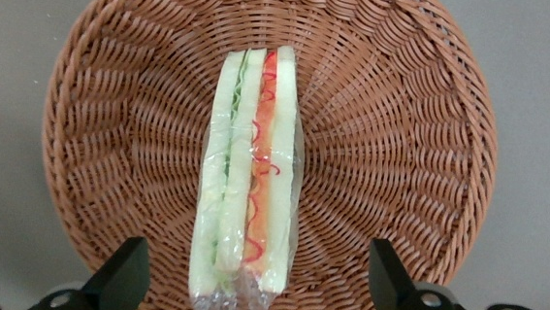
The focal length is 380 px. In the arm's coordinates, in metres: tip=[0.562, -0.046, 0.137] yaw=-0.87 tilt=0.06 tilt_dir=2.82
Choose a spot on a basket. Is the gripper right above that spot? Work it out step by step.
Basket: at (394, 81)
Spot straight below the gripper: (267, 218)
Error right in the image ≈ 0.083 m
Error up in the image ≈ 0.060 m
Image right, in the arm's axes = (cos(yaw), sin(yaw)) = (cos(-0.87), sin(-0.87)) = (0.645, -0.764)
Image up, in the arm's axes = (-sin(yaw), cos(yaw)) = (0.764, 0.645)
Move = error right × image right + error up × image up = 0.083 × (0.645, -0.764) + 0.060 × (0.764, 0.645) = (0.099, -0.025) m
Target = tip + move = (0.562, -0.046) + (0.099, -0.025) = (0.661, -0.071) m
Length of the move = √(0.099² + (-0.025)²) = 0.102 m
Lined up (within 0.02 m)? 0.102 ≥ 0.02, so no
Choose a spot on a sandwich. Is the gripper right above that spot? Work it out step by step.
Sandwich: at (252, 168)
Spot straight below the gripper: (267, 218)
Error right in the image ≈ -0.009 m
Error up in the image ≈ 0.021 m
Image right, in the arm's axes = (cos(yaw), sin(yaw)) = (cos(-0.87), sin(-0.87)) = (0.645, -0.764)
Image up, in the arm's axes = (-sin(yaw), cos(yaw)) = (0.764, 0.645)
Move = error right × image right + error up × image up = -0.009 × (0.645, -0.764) + 0.021 × (0.764, 0.645) = (0.010, 0.020) m
Target = tip + move = (0.562, -0.046) + (0.010, 0.020) = (0.572, -0.026) m
Length of the move = √(0.010² + 0.020²) = 0.022 m
Lined up (within 0.02 m)? 0.022 ≥ 0.02, so no
